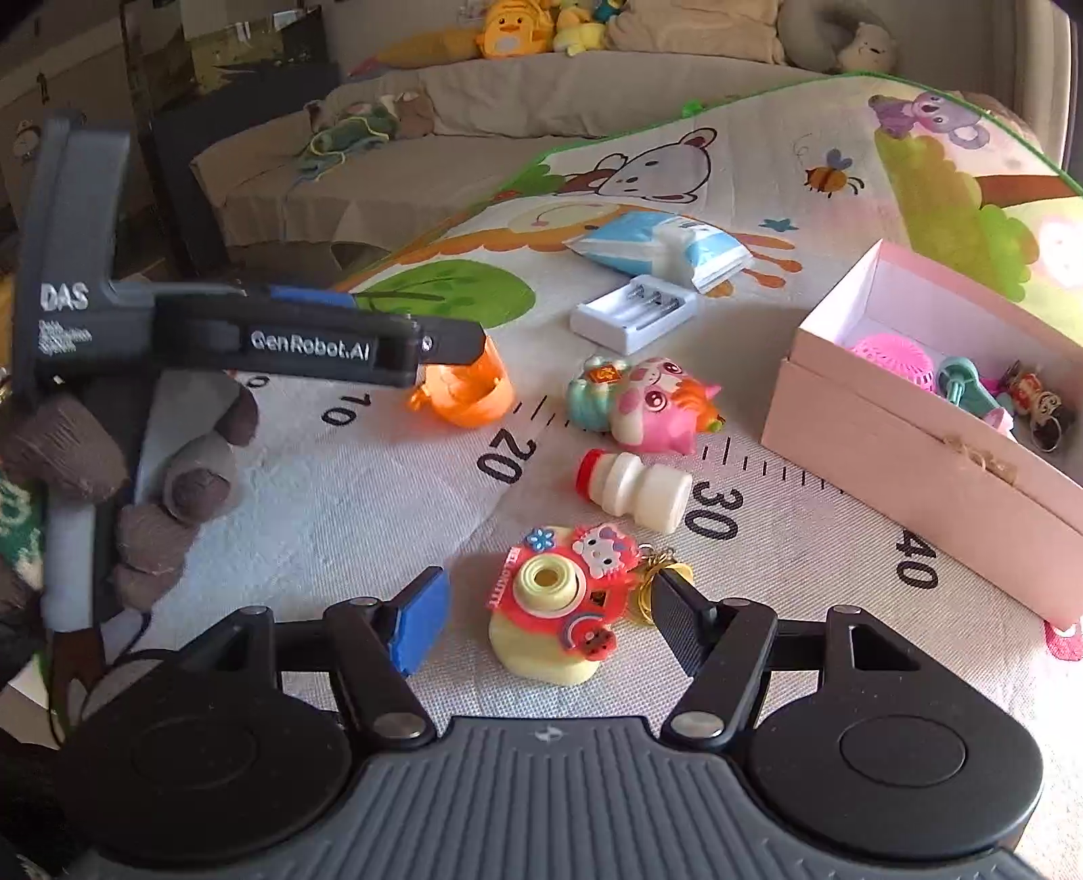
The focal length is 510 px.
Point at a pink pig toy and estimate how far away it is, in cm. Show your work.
Pixel: (660, 407)
Edge pixels: (611, 404), (714, 407)
Span in the image = sqrt((714 - 611)^2 + (407 - 404)^2) = 103 px
Physical span: about 4.6 cm
Distance from the camera = focal length * physical span / span in the image = 510 * 4.6 / 103 = 22.8 cm
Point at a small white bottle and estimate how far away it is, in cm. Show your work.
Pixel: (652, 493)
Edge pixels: (579, 470), (685, 506)
Span in the image = sqrt((685 - 579)^2 + (506 - 470)^2) = 112 px
Physical span: about 4.7 cm
Distance from the camera = focal length * physical span / span in the image = 510 * 4.7 / 112 = 21.4 cm
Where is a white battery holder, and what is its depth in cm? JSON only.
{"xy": [618, 325], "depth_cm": 28.5}
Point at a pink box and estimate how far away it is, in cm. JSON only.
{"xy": [847, 420], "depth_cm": 19.0}
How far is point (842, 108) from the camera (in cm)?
45.1
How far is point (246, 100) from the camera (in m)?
1.514
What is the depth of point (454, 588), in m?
0.190
